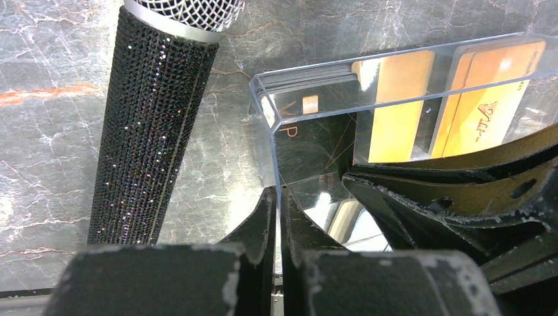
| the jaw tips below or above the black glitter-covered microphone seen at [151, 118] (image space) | below |
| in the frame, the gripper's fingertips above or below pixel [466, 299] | above |
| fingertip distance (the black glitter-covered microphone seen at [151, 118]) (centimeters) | 7.1 |
